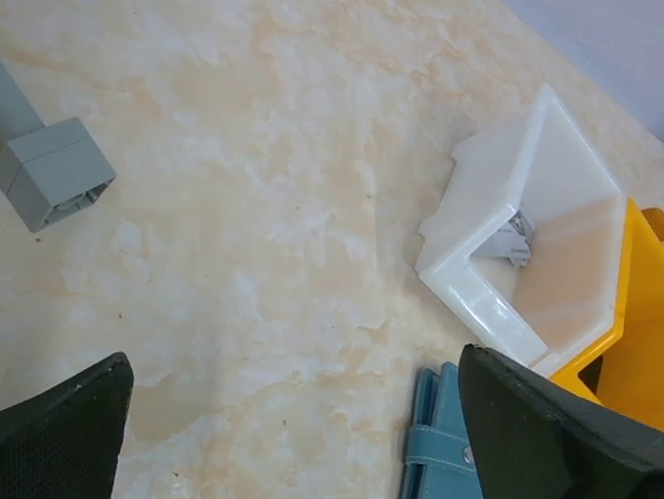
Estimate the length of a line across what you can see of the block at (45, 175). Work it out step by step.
Actual size ≈ 4.1 cm
Endpoints: (9, 200), (94, 142)
Size in the image = √((94 − 9)² + (200 − 142)²) = 103 px
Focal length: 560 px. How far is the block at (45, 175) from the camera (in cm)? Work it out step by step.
Depth = focal length × actual size / size in the image = 560 × 4.1 / 103 = 22.3 cm
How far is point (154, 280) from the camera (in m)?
0.263
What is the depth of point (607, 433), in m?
0.093
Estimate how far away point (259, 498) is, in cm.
26.6
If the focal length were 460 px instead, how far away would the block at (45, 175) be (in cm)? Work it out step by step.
Depth = focal length × actual size / size in the image = 460 × 4.1 / 103 = 18.3 cm
